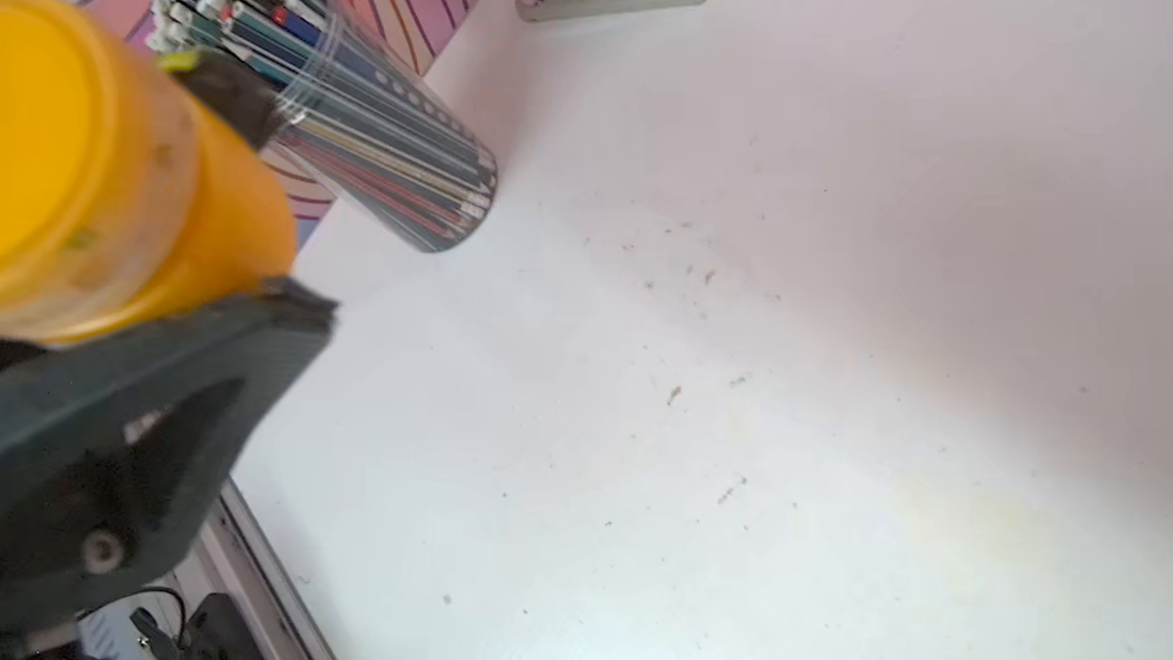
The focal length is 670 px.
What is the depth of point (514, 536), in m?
0.369
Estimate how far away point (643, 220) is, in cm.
39.7
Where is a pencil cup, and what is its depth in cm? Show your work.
Pixel: (369, 126)
Opposite edges: (303, 66), (474, 227)
Apparent span = sqrt((474 - 303)^2 + (227 - 66)^2) = 235 px
Real span: about 13.8 cm
Depth = focal length * real span / apparent span = 670 * 13.8 / 235 = 39.3 cm
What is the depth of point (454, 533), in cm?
38.6
